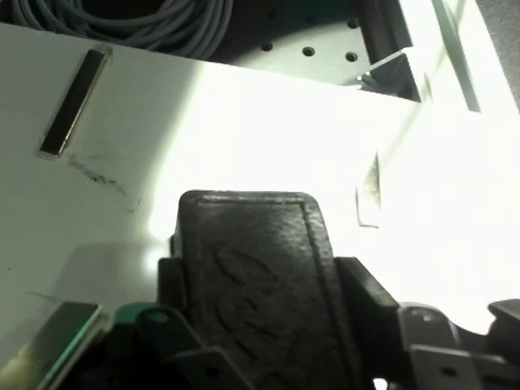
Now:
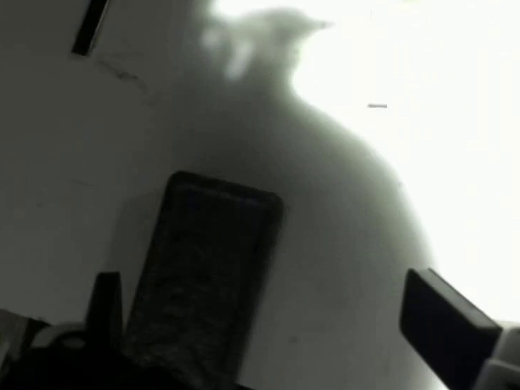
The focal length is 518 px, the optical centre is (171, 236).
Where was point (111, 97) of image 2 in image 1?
[83, 200]
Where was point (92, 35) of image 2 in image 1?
[65, 136]
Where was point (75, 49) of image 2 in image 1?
[43, 148]
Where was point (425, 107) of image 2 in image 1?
[416, 230]
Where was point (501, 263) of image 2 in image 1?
out of view
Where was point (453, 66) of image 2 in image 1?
[436, 192]
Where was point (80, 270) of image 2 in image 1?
out of view
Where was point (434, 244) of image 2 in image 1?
hidden
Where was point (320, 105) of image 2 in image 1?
hidden
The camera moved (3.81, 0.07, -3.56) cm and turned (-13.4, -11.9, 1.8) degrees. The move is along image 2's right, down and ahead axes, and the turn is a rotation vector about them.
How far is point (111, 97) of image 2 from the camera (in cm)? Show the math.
Match in image 1: (83, 200)
Lens distortion: small
With the camera's turn undone = (83, 200) rotated by (13.4, 11.9, -1.8) degrees = (187, 76)
Parallax in x = 187 − 111 = 76 px
Pixels from centre = 187 − 171 = 16 px
Depth = (focal length × move right − pixels from centre × move ahead) / parallax = (518 × 3.81 − 16 × (-3.56)) / 76 = (1973.58 − (-56.96)) / 76 = 2030.54 / 76 = 26.7 cm
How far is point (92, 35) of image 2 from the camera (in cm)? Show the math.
Match in image 1: (65, 136)
Lens distortion: small
With the camera's turn undone = (65, 136) rotated by (13.4, 11.9, -1.8) degrees = (165, 7)
Parallax in x = 165 − 92 = 73 px
Pixels from centre = 165 − 171 = -6 px
Depth = (focal length × move right − pixels from centre × move ahead) / parallax = (518 × 3.81 − (-6) × (-3.56)) / 73 = (1973.58 − 21.36) / 73 = 1952.22 / 73 = 26.7 cm
